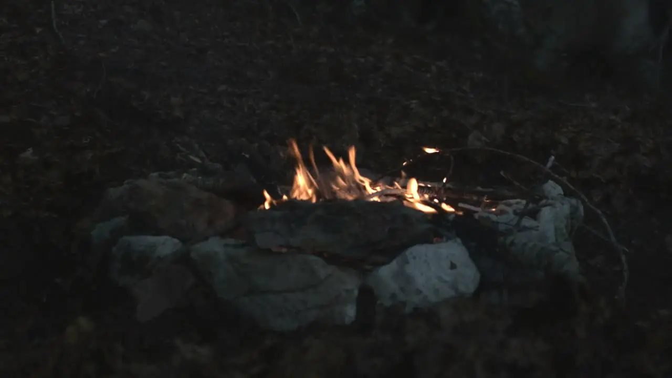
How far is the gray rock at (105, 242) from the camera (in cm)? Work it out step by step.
Edges: (127, 215), (89, 263)
Physical size: about 36.7 cm
Size in the image = sqrt((127 - 89)^2 + (263 - 215)^2) = 61 px
Focal length: about 680 px
Distance from the camera = focal length * physical size / size in the image = 680 * 36.7 / 61 = 409.1 cm
